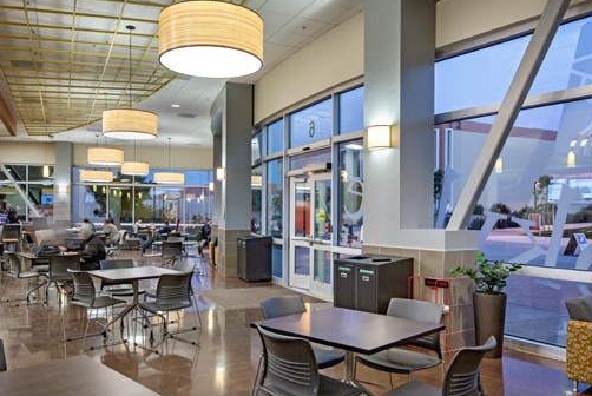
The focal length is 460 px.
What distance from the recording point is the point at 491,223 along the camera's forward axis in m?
6.00

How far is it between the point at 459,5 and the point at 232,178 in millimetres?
6451

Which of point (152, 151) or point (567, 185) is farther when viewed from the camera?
point (152, 151)

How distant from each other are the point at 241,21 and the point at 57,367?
250cm

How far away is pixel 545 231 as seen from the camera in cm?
539

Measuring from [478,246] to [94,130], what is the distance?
14.3m

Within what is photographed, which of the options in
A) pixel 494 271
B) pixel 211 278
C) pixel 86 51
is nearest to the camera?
pixel 494 271

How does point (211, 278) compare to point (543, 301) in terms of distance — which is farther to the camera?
point (211, 278)

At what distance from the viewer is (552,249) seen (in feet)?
17.3

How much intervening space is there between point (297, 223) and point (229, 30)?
6658 millimetres

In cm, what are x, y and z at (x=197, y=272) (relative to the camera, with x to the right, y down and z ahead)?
(-247, 187, 1144)

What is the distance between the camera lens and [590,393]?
4.14 metres

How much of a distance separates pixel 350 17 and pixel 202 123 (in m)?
8.79

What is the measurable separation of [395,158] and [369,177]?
53 cm

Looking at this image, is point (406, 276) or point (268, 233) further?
point (268, 233)

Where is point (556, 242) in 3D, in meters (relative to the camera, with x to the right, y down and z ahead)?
(2.90, 0.49, 5.26)

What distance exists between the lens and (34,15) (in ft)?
23.1

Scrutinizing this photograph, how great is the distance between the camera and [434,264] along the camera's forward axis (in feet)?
17.4

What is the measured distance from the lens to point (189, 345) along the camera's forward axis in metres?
5.36

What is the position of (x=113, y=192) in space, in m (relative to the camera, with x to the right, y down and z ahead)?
(-7.97, -0.23, 19.93)

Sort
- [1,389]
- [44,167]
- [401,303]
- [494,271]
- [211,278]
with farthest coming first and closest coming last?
[44,167]
[211,278]
[494,271]
[401,303]
[1,389]

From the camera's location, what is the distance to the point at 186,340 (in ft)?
18.3

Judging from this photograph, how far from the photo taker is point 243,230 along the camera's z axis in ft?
35.9
